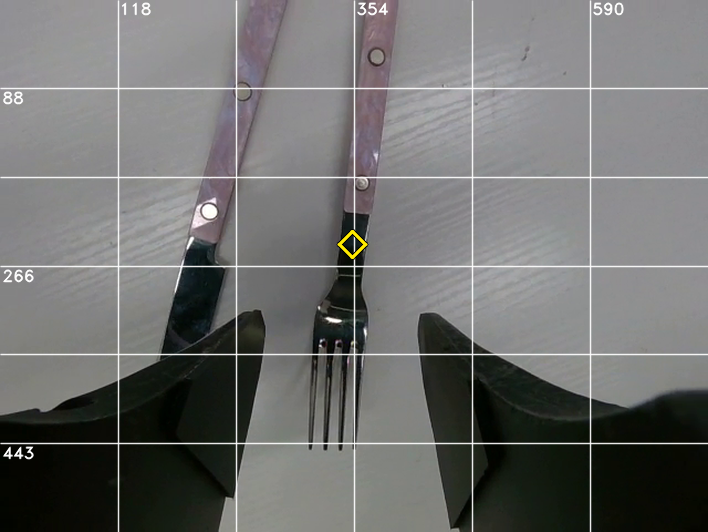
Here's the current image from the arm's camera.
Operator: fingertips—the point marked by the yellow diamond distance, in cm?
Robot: 4.3 centimetres.
